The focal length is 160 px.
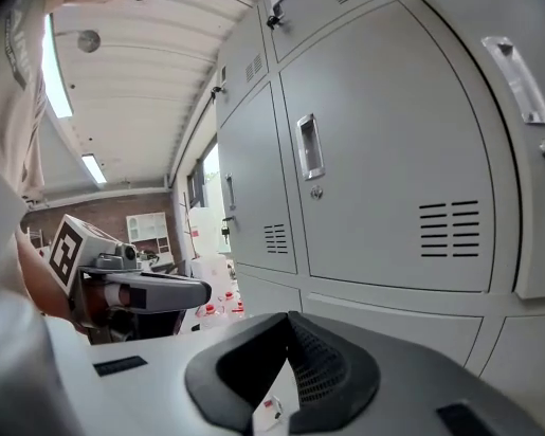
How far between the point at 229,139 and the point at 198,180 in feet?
10.09

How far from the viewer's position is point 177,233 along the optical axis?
12.593 feet

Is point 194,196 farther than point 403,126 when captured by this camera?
Yes

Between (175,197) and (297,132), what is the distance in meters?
4.29

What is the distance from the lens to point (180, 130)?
8.141 feet

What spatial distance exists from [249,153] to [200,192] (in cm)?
306.3

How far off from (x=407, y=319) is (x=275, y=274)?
26.5 cm

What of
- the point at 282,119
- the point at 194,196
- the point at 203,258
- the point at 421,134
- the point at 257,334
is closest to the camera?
the point at 257,334

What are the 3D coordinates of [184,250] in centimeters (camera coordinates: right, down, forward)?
(-206.3, 71.6, 348.2)

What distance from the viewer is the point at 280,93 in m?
0.28

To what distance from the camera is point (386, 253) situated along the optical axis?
16.8cm

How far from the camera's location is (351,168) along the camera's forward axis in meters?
0.20

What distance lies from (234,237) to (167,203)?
4.25 meters

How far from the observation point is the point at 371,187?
0.590 ft

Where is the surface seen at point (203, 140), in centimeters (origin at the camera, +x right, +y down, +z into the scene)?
(-113.3, -128.1, 244.9)

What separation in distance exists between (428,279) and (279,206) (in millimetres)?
267

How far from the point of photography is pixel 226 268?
151.9 centimetres

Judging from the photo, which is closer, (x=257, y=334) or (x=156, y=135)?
(x=257, y=334)

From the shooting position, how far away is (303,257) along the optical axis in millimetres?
279

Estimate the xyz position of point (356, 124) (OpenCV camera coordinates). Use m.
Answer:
(0.109, -0.130, 0.186)

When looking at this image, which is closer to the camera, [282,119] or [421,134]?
[421,134]

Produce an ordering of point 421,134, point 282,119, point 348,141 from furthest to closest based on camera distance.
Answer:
point 282,119
point 348,141
point 421,134

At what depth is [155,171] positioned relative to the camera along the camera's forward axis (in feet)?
12.05
